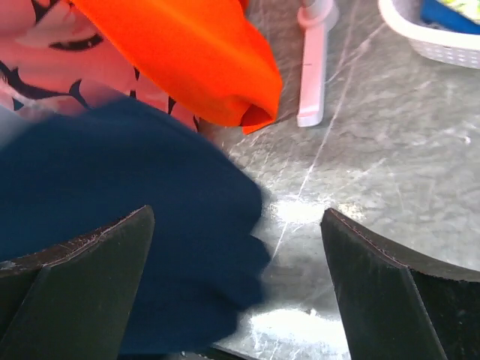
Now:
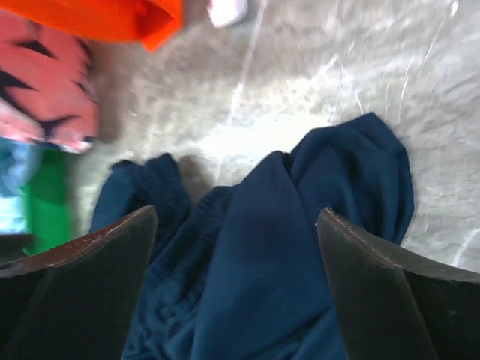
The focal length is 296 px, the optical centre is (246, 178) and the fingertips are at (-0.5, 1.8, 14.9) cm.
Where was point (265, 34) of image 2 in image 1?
[333, 136]
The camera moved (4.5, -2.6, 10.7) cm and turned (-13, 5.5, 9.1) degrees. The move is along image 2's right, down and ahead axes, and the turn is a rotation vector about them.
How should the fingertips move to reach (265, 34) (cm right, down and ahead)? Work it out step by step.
Same point in image 1: (333, 136)
Lens distortion: small
Corrected for the turn = (333, 136) rotated by (13, -5.5, -9.1) degrees = (294, 54)
Disparity in x = 294 - 265 = 29 px
Pixels from centre = 294 - 246 = 48 px
Depth = (focal length * move right - pixels from centre * move ahead) / disparity = (296 * 4.5 - 48 * 10.7) / 29 = (1332 - 513.6) / 29 = 818.4 / 29 = 28.2 cm
Right of the camera ≈ 1.9 cm
Down from the camera ≈ -13.8 cm
From the fingertips = (right, down, depth) - fingertips = (1.9, -13.8, 28.2) - (-0.5, 1.8, 14.9) = (2.4, -15.6, 13.3) cm
Would the fingertips close on that exact spot? no
